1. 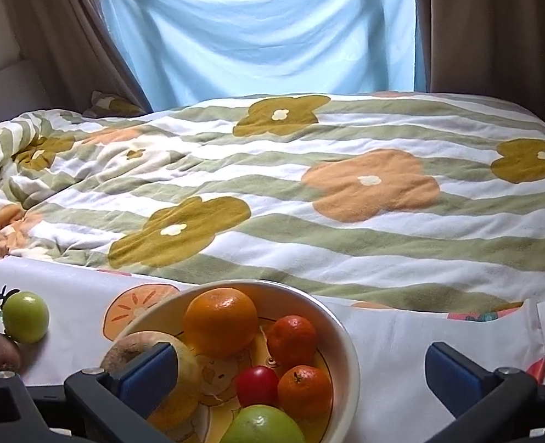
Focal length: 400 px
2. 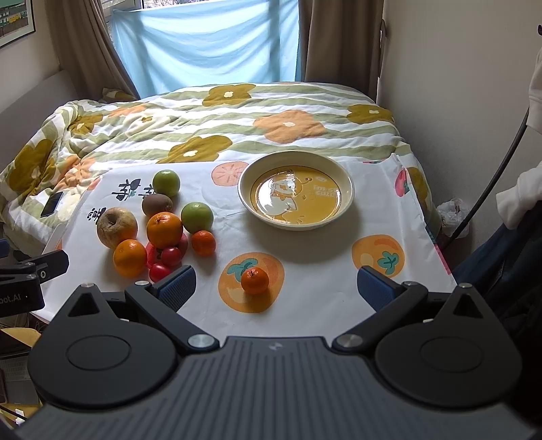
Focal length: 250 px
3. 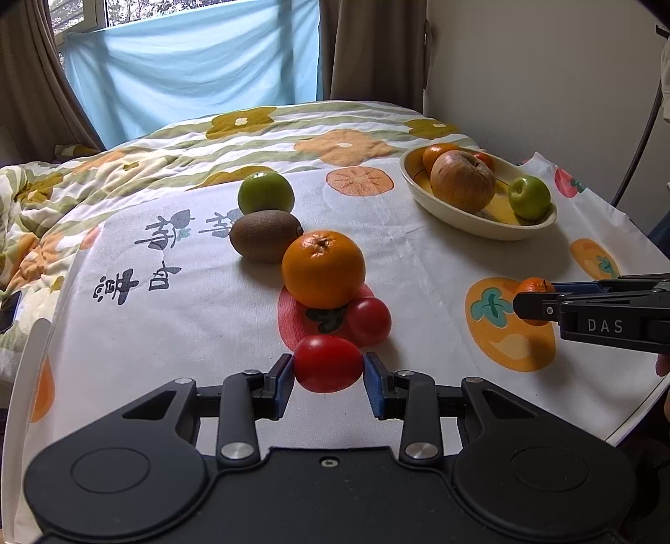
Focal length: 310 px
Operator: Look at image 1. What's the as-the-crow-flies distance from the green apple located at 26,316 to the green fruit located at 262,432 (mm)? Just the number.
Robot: 290
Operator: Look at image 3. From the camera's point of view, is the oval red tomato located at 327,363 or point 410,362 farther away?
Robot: point 410,362
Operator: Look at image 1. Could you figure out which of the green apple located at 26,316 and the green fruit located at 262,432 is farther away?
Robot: green apple
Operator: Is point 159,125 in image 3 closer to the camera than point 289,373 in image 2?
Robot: No.
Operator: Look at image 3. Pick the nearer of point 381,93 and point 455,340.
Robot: point 455,340
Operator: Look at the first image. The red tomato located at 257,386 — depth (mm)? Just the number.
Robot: 265
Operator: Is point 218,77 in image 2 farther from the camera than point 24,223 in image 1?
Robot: Yes.
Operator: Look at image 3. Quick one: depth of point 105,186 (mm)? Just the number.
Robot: 780
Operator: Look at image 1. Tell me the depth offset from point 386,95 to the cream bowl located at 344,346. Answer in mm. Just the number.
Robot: -913
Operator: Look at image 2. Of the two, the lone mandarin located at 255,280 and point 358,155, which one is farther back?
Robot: point 358,155
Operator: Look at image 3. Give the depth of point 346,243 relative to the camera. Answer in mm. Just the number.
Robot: 218
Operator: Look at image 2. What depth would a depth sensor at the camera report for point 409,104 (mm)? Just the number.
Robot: 1086
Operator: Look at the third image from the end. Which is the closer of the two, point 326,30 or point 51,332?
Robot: point 51,332
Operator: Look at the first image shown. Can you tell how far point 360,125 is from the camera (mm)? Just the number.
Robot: 1043
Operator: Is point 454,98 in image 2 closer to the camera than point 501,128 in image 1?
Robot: Yes.
